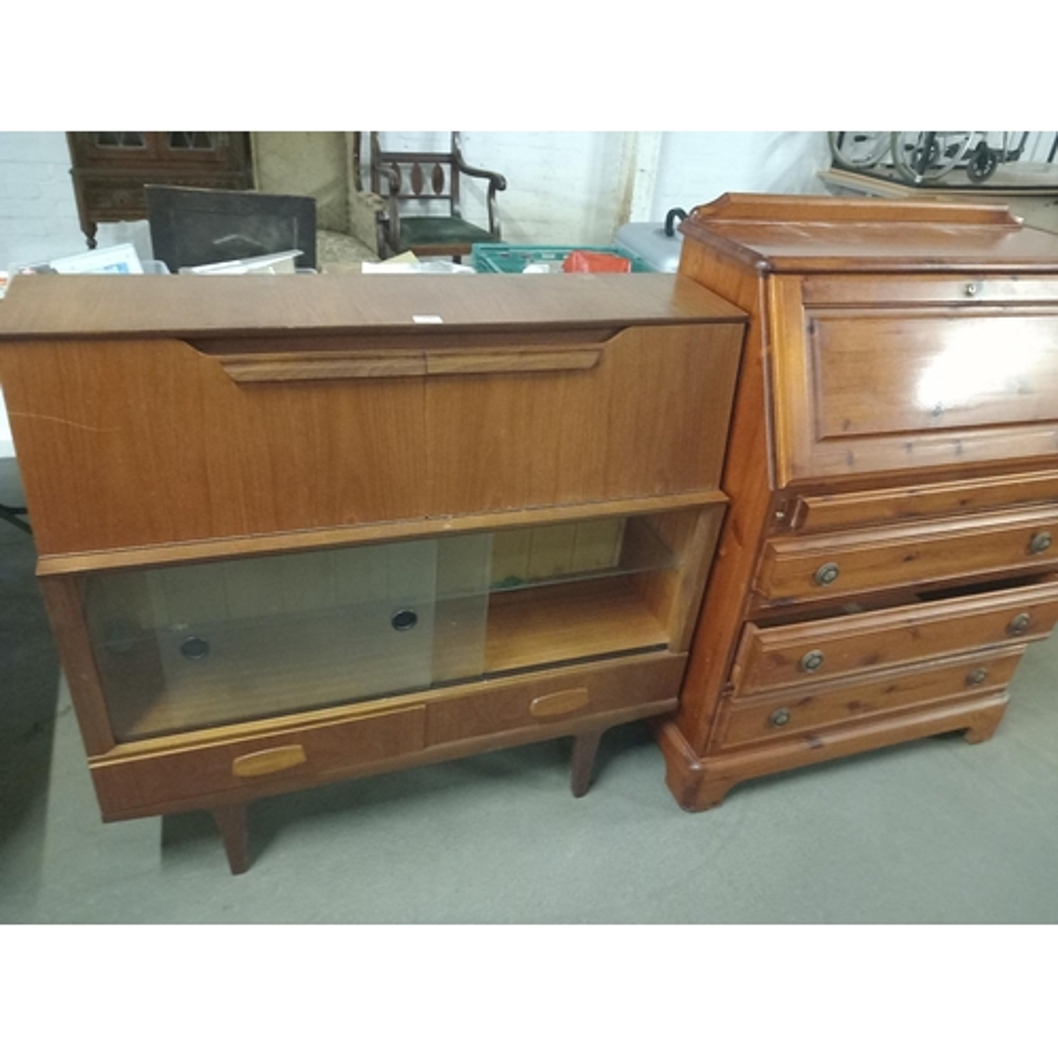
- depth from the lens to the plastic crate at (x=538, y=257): 3.14 meters
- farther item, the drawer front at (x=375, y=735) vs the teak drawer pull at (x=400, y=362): The drawer front
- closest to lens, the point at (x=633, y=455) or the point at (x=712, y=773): The point at (x=633, y=455)
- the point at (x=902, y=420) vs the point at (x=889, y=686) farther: The point at (x=889, y=686)
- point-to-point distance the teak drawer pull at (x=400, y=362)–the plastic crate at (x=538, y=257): 1.29 meters
